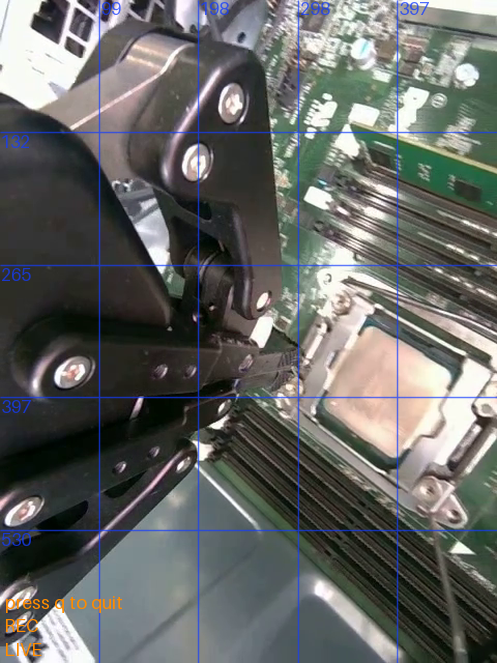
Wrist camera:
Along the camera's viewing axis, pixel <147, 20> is 0.224 metres out.
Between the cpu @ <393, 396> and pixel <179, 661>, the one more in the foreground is pixel <179, 661>.
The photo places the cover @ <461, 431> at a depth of 0.152 metres.
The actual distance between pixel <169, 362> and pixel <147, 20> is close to 0.229 metres.
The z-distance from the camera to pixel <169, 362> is 0.084 metres.
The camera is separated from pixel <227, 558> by 0.177 metres.
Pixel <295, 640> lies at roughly 0.159 metres from the camera.
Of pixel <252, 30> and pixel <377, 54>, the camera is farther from pixel <252, 30>.
